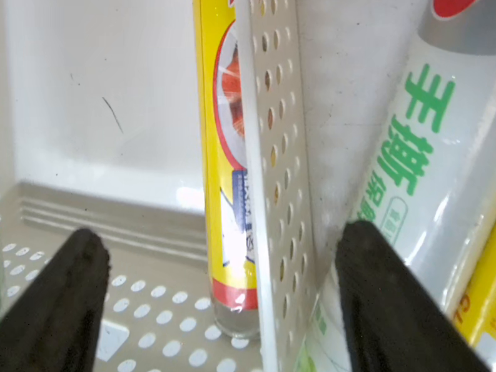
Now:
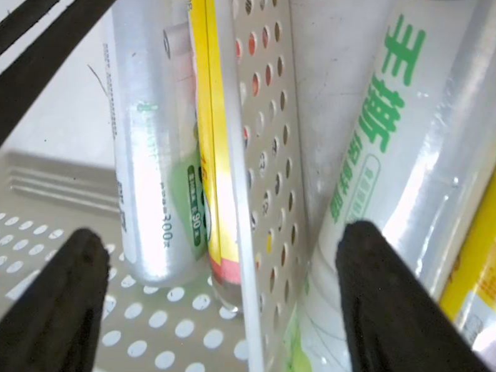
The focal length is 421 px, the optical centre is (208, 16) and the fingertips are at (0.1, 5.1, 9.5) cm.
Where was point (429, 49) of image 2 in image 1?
[459, 99]
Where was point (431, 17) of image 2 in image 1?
[461, 70]
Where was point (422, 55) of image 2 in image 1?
[452, 105]
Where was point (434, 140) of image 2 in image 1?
[451, 183]
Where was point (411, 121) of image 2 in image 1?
[440, 167]
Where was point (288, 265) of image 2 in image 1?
[298, 294]
